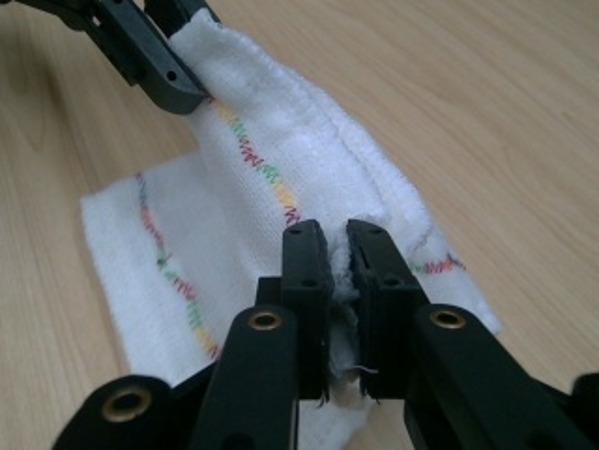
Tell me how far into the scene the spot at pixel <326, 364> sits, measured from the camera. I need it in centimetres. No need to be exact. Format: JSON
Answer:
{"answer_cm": 8}
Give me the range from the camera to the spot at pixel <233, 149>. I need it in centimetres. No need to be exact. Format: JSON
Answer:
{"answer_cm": 12}
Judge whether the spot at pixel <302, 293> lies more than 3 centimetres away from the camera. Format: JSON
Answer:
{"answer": true}
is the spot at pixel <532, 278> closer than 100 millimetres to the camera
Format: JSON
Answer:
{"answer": false}
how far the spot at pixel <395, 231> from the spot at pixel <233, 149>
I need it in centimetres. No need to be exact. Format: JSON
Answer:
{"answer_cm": 5}
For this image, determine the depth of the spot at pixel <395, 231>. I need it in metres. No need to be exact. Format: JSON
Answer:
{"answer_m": 0.11}
